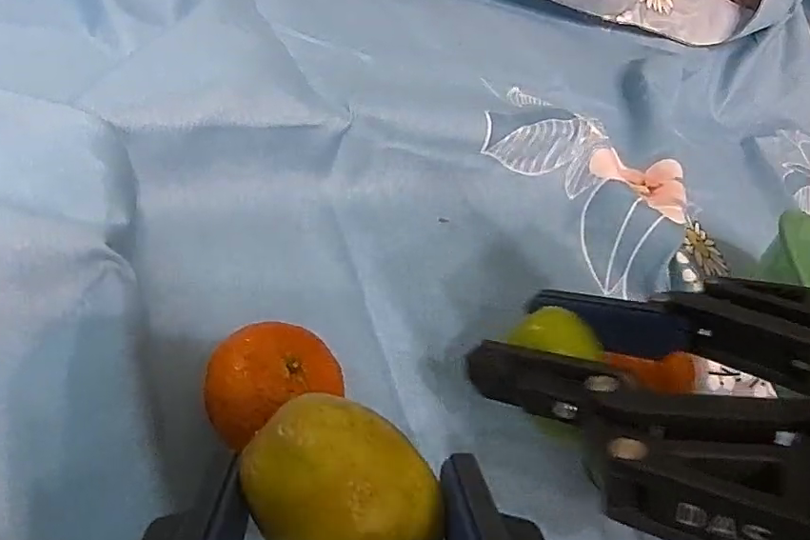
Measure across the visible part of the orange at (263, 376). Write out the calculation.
Physical size ≈ 4.0 cm
Edge pixels: (204, 409), (325, 343)
Apparent size = sqrt((325 - 204)^2 + (409 - 343)^2) = 138 px
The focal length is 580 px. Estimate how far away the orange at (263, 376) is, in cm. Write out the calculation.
Depth = focal length * physical size / apparent size = 580 * 4.0 / 138 = 16.8 cm
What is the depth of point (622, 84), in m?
0.489
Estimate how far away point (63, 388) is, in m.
0.144
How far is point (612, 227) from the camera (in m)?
0.299
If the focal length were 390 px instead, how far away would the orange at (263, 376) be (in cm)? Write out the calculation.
Depth = focal length * physical size / apparent size = 390 * 4.0 / 138 = 11.3 cm
